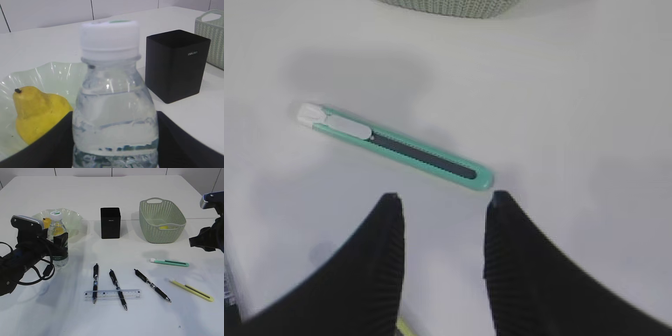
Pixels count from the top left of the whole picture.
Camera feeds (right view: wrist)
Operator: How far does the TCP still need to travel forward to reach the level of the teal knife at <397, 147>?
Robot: approximately 13.7 centimeters
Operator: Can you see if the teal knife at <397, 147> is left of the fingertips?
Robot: yes
